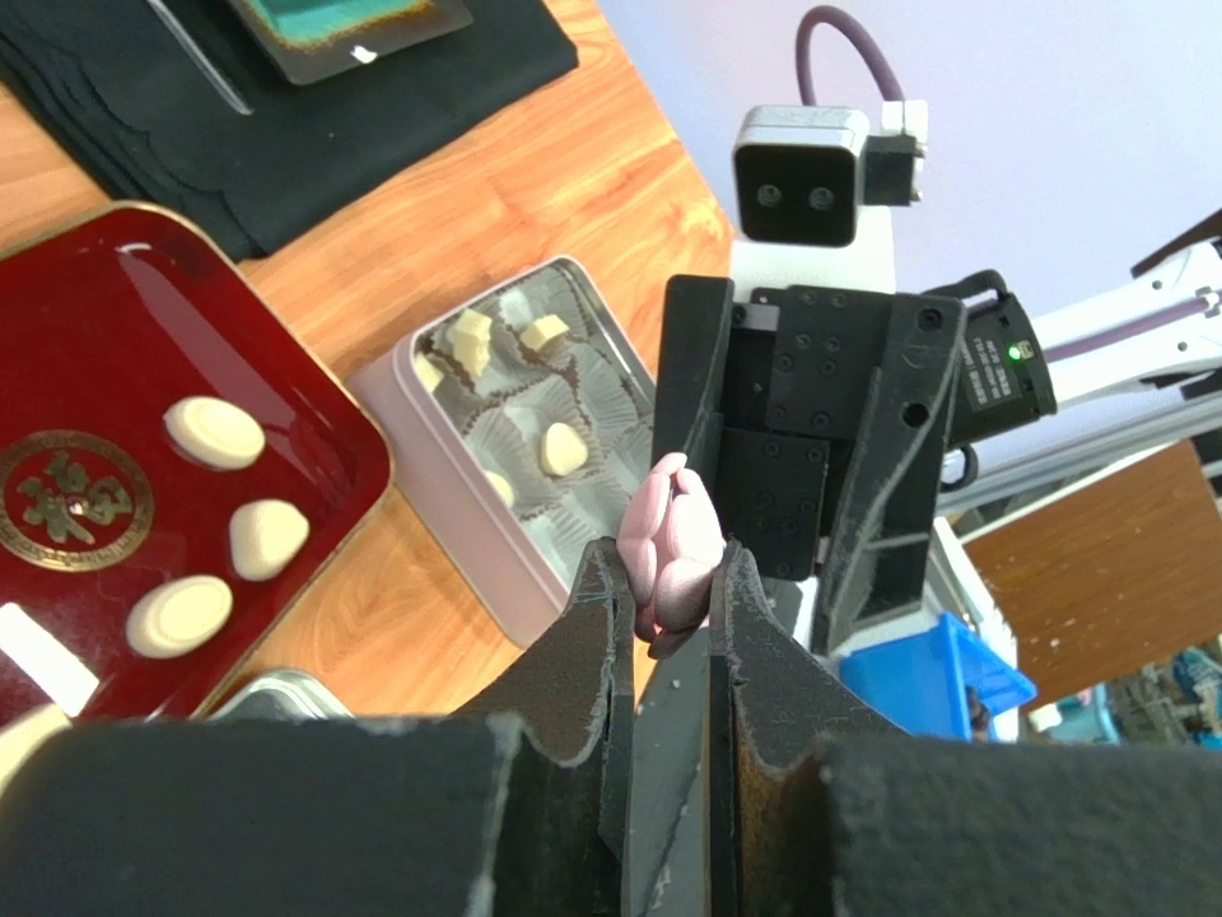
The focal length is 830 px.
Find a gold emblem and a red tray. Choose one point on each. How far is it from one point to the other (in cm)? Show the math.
Gold emblem: at (65, 498), depth ≈ 30.7 cm
Red tray: at (32, 364), depth ≈ 31.3 cm
Gap across the image ≈ 5.4 cm
Depth gap = 31.3 - 30.7 = 0.6 cm
Straight-line distance = √(gap across the image² + depth gap²) = √(5.4² + 0.6²) = 5.4 cm
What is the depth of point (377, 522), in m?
0.42
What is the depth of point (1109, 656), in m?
2.66
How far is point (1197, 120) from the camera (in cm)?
75.2
